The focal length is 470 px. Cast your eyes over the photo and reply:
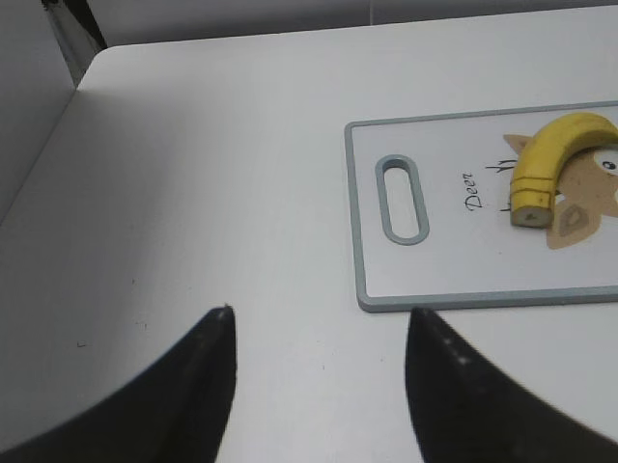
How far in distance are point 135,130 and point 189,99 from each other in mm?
76

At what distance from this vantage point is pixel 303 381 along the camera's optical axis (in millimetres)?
345

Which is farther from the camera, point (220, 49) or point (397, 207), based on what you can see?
point (220, 49)

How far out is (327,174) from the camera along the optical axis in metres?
0.479

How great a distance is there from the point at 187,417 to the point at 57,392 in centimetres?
33.6

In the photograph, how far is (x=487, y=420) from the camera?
7.2 centimetres

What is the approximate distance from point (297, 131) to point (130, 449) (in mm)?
478

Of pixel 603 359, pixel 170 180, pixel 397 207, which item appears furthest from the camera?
pixel 170 180

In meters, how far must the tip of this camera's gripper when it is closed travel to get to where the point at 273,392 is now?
0.243

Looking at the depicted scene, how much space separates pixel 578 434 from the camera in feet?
0.222

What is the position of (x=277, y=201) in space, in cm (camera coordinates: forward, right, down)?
(46.1, -3.4, -1.4)

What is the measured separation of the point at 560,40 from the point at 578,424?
63.2cm

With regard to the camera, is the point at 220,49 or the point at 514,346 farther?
the point at 220,49

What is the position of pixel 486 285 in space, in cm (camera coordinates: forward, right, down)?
(37.7, 13.7, 5.5)

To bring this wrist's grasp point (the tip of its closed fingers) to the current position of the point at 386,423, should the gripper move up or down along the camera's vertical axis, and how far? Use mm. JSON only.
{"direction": "down", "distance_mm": 108}

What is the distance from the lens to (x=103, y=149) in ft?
1.752

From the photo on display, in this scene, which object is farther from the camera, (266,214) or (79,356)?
(266,214)

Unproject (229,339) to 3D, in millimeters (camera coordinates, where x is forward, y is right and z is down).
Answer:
(110, -19, 29)

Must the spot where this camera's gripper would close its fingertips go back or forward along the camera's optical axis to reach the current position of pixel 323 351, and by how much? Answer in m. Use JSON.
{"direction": "forward", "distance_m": 0.238}

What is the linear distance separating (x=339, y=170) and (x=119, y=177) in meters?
0.233

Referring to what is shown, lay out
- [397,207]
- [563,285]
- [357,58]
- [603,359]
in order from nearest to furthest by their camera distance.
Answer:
1. [603,359]
2. [563,285]
3. [397,207]
4. [357,58]

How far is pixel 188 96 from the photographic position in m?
0.585

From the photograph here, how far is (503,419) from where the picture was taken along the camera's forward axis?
0.236 feet

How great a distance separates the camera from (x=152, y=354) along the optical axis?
14.52 inches

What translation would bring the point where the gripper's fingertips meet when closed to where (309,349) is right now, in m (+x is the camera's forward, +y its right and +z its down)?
(0.240, -0.005, 0.069)

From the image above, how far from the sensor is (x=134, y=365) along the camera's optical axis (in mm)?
365

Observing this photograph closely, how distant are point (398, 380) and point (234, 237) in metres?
0.192
